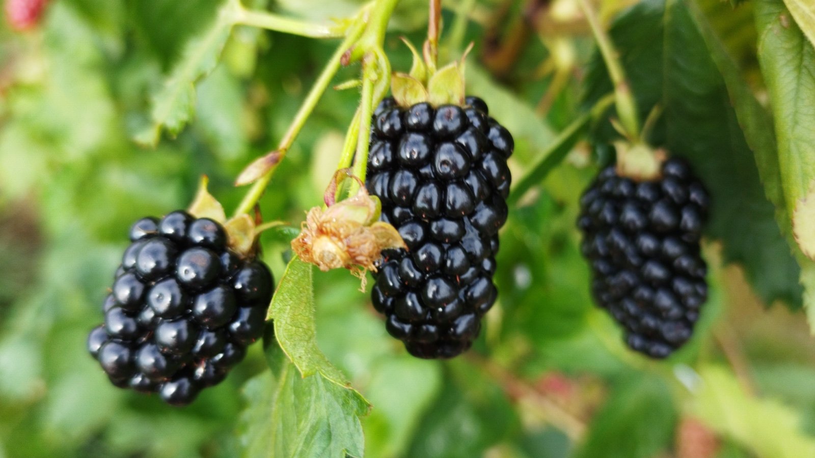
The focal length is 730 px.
What is the distance between the green leaflet near (300, 384) and the blackberry near (439, 219), measured point to point (cm)? Number only.
2.9
Tell me how far it is between the green leaf near (184, 81) and the fruit stalk near (303, 114). Report lengths in cm. Number only.
3.2
I want to know how far the fruit stalk near (303, 114) is from the camera. Report lengths in cm. Number only.
9.8
Depth of the green leaflet near (300, 384) from the viewer (cm)? Number only.
9.8
What distance is the blackberry near (439, 219) from the camera at (cm)? Number only.
9.2
